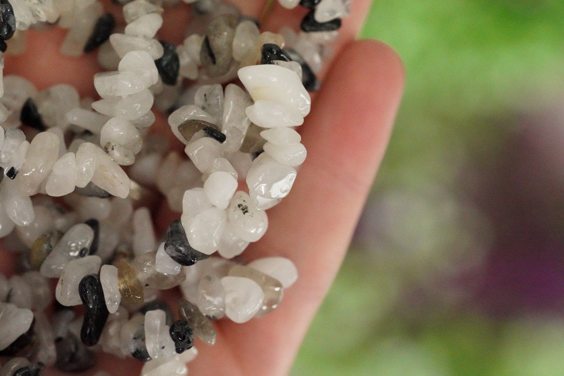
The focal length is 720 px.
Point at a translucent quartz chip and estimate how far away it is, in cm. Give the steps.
Pixel: (275, 86)
Edge pixels: (239, 69), (310, 102)
Span in the image = √((310 − 239)² + (102 − 69)²) = 78 px
True span ≈ 1.3 cm
Depth = focal length × true span ÷ span in the image = 720 × 1.3 ÷ 78 = 12.0 cm
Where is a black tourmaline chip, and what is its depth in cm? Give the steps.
Pixel: (92, 309)
Edge pixels: (92, 274), (92, 345)
Span in the image = 345 − 274 = 71 px
True span ≈ 1.1 cm
Depth = focal length × true span ÷ span in the image = 720 × 1.1 ÷ 71 = 11.2 cm
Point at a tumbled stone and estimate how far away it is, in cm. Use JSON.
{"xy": [197, 321], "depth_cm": 12.1}
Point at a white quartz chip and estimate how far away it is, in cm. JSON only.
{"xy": [110, 287], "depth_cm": 11.6}
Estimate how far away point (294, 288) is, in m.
0.138
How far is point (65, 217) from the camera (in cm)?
13.3
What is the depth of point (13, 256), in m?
0.134
